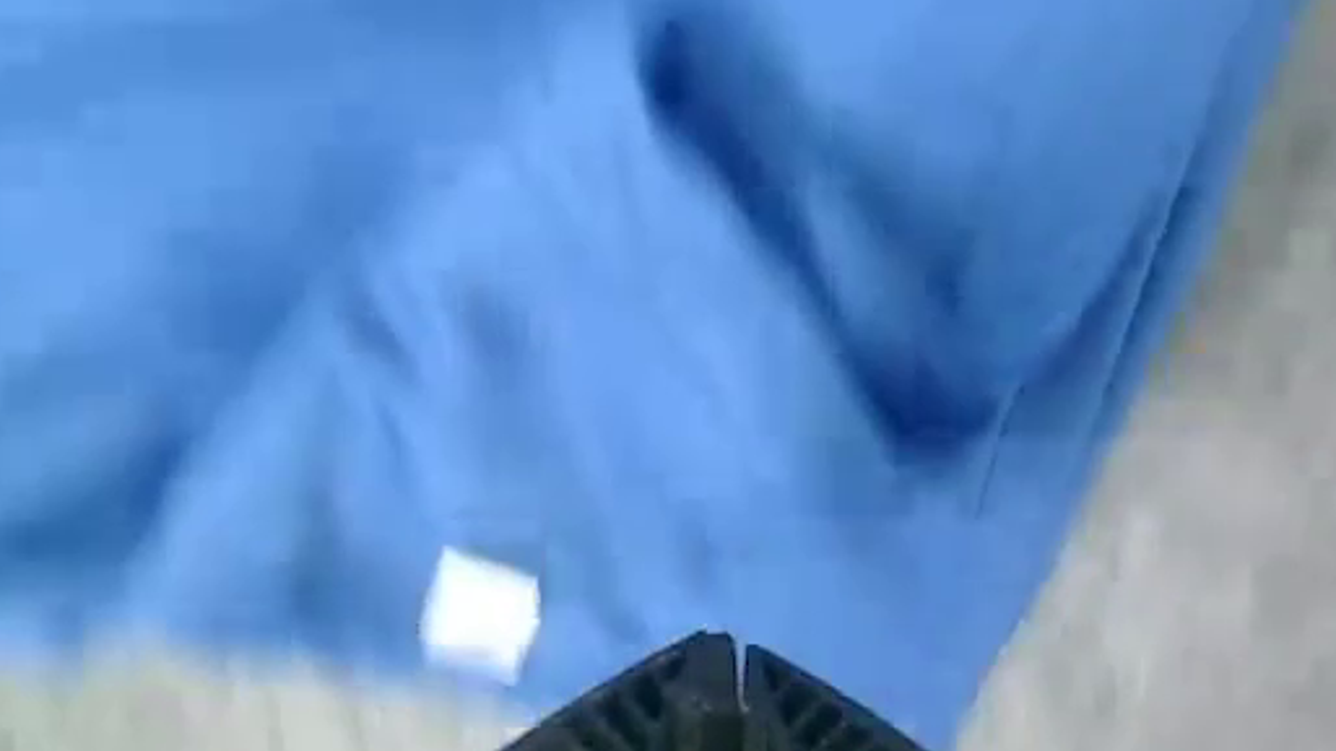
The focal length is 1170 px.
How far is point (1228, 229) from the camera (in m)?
0.16
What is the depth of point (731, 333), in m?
0.16
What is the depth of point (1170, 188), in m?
0.15
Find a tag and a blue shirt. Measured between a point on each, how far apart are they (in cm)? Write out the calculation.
Tag: at (482, 609), depth: about 17.9 cm
Blue shirt: at (612, 196), depth: about 15.7 cm
Gap across the image: about 6.3 cm
Depth gap = 17.9 - 15.7 = 2.2 cm
Straight-line distance = sqrt(gap across the image^2 + depth gap^2) = sqrt(6.3^2 + 2.2^2) = 6.7 cm
